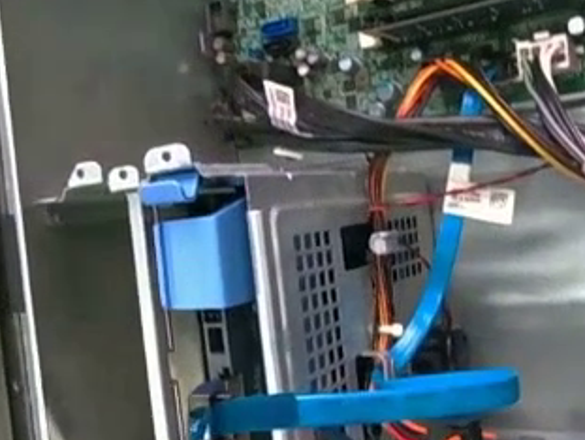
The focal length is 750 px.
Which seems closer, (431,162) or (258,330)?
(258,330)

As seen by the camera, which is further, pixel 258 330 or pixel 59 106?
pixel 59 106

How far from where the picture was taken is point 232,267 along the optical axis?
0.214 metres

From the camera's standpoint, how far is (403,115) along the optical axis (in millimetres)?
282

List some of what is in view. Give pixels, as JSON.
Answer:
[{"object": "flat blue data cable", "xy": [363, 410]}]

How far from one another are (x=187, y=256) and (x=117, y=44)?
0.413 ft

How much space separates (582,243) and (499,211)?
0.213ft

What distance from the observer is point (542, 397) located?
0.323m

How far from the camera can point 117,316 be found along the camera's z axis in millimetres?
294

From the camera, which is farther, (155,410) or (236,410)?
(155,410)

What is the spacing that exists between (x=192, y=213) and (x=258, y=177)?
22mm

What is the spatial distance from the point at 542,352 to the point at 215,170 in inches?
7.12

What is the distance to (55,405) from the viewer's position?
24.6cm

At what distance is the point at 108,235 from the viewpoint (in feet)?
0.954

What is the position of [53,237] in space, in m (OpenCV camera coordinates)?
(-0.082, 0.006, 0.255)

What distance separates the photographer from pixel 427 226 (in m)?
0.320

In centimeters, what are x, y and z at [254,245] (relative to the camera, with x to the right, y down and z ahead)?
(-1.1, 0.7, 21.6)

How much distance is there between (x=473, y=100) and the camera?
27.5 cm
